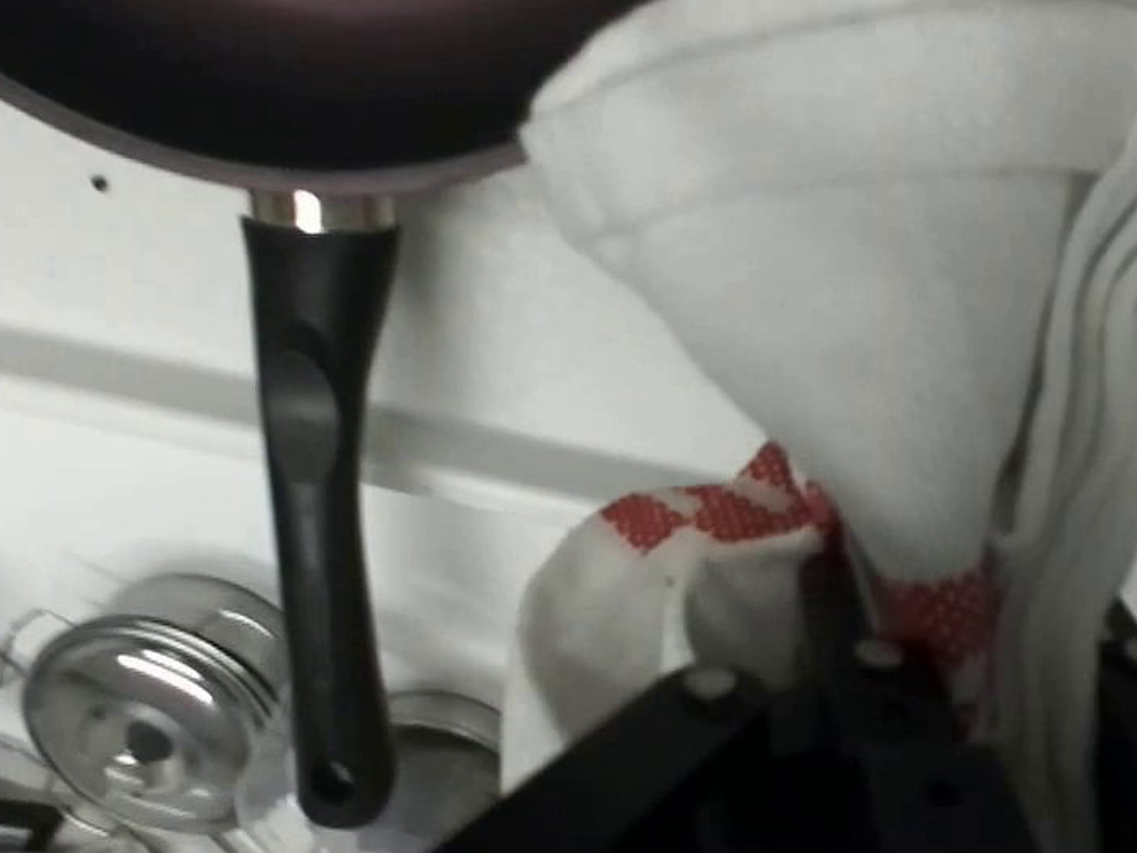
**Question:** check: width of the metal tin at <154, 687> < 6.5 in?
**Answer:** yes

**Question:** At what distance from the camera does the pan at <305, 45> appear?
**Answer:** 31.8 cm

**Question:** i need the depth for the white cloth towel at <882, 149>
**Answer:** 13.8 cm

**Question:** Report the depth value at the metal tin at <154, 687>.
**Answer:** 40.1 cm

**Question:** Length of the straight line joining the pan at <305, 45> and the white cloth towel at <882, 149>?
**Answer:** 23.6 cm

